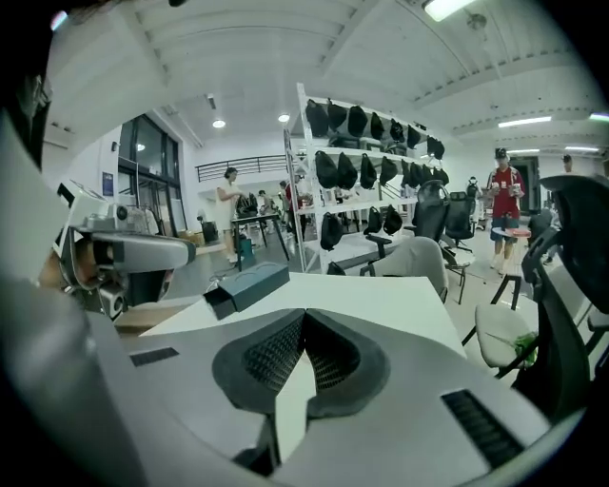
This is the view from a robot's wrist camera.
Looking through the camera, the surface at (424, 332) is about 9.6 in away.
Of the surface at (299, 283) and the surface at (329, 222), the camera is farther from the surface at (329, 222).
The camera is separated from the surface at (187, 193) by 188.5 in.
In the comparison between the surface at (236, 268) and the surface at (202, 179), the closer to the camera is the surface at (236, 268).
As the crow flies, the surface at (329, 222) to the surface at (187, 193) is 255.7 in.
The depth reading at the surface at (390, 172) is 40.0 in.
